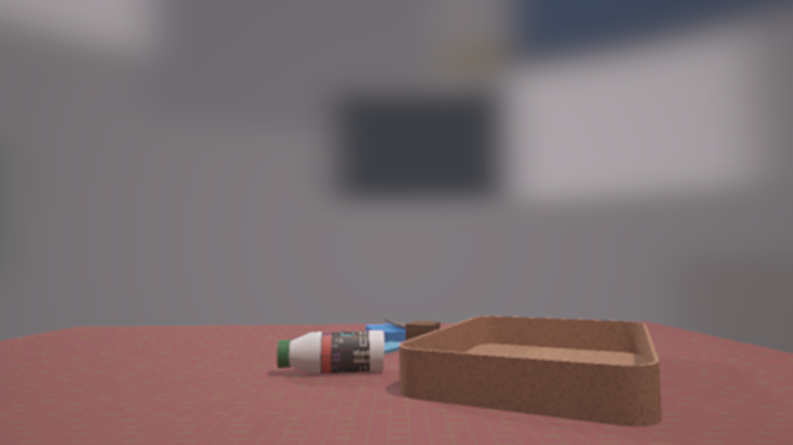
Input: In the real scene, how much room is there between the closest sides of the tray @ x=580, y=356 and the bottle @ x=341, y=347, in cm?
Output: 3.9
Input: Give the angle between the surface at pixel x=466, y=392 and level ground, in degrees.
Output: 90
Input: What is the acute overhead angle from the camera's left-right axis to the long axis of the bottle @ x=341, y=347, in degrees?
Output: 6
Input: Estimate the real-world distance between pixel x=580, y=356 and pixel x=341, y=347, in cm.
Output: 29.7
